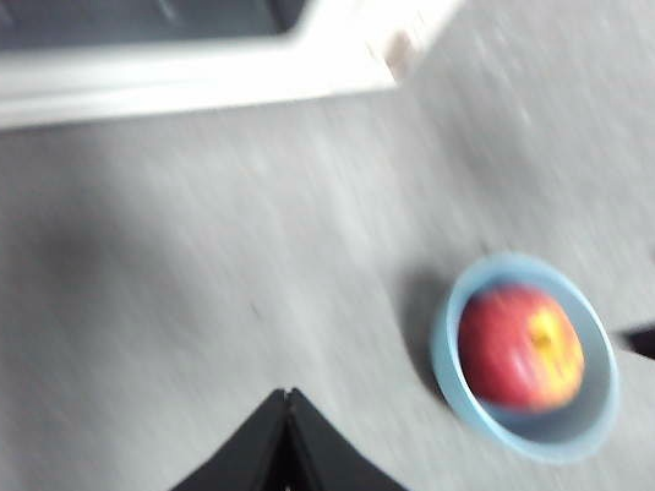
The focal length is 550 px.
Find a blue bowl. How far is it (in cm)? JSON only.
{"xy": [590, 425], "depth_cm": 34.2}
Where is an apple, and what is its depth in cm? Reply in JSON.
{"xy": [518, 345], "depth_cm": 33.8}
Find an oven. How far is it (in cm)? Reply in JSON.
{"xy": [154, 72], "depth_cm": 32.5}
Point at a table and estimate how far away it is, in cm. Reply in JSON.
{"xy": [130, 306], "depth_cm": 33.5}
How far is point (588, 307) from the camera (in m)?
0.369
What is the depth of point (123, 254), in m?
0.343
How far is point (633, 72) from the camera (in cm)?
55.2
